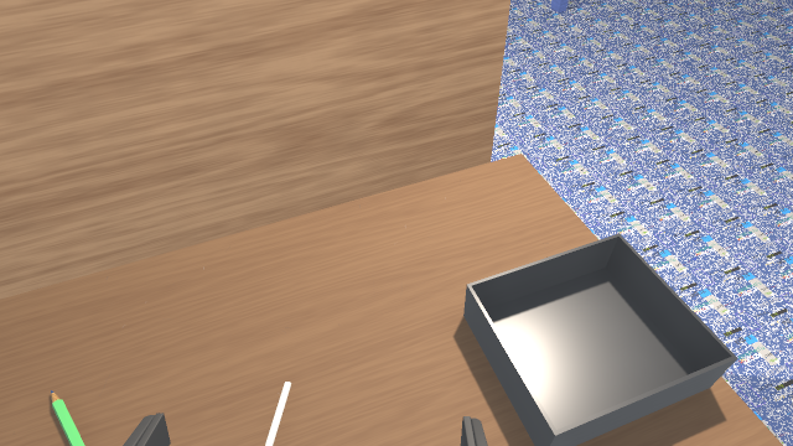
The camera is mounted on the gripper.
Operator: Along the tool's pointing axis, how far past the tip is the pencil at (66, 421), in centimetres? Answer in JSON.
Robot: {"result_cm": 22}
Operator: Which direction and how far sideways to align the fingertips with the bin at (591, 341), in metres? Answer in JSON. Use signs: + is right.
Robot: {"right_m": 0.20}
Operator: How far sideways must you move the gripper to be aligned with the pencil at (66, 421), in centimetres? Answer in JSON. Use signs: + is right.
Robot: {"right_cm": -26}
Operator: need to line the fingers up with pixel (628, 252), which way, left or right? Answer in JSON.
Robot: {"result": "right"}
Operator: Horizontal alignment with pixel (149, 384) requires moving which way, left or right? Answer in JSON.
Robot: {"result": "left"}
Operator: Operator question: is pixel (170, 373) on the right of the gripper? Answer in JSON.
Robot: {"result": false}
